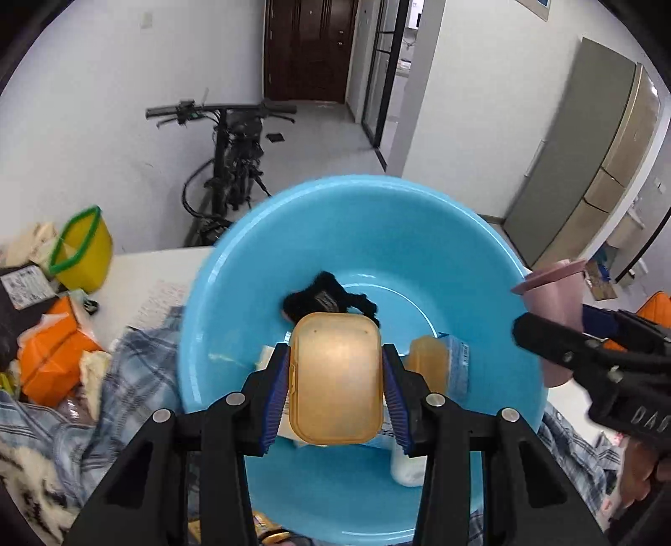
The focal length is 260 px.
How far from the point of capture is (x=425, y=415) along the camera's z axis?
0.237 feet

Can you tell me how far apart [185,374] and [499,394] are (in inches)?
10.38

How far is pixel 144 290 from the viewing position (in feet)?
1.021

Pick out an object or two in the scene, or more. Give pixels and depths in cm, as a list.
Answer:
- amber box [336, 378]: 10.3 cm

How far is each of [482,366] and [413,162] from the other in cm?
141.0

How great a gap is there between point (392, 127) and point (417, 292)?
252.5 cm

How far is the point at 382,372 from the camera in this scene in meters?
0.108

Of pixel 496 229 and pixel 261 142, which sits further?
pixel 261 142

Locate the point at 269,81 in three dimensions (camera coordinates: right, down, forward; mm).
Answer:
(-944, -2912, 2786)

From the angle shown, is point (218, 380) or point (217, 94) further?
point (217, 94)

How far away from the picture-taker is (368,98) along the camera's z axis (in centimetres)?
231.6

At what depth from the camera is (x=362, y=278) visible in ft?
0.988

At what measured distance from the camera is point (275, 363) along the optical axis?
98 millimetres

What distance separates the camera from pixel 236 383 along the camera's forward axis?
17.0 centimetres

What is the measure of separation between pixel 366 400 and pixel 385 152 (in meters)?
2.492

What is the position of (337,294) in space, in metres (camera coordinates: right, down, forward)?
(0.002, 0.011, 0.264)

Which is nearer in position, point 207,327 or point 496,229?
point 207,327

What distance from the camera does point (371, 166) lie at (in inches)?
79.73
